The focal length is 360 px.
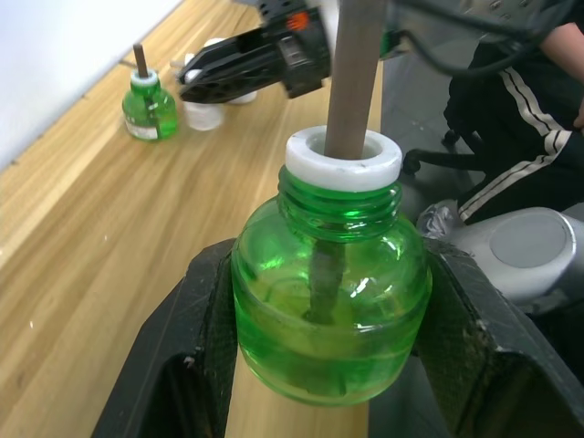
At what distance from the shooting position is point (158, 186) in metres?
0.278

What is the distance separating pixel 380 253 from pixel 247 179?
0.762 feet

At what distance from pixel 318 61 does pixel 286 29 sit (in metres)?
0.028

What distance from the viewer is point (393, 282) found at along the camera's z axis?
2.74 inches

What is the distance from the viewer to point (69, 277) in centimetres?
22.1

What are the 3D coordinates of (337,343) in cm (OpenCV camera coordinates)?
(0.9, 2.4, 6.9)

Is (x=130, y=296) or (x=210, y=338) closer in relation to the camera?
(x=210, y=338)

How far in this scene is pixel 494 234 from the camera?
0.329 m

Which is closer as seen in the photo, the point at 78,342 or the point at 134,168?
the point at 78,342

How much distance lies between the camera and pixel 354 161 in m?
0.065

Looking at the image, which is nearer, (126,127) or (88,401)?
(88,401)

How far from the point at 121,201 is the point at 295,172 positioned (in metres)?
0.233

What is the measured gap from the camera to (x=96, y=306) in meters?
0.211

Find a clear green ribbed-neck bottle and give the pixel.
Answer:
[330,302]

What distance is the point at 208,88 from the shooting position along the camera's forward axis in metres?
0.247

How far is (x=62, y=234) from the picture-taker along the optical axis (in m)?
0.240

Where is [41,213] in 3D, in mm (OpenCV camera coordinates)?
(-173, -2, 250)

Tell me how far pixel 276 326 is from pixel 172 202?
21.9 centimetres
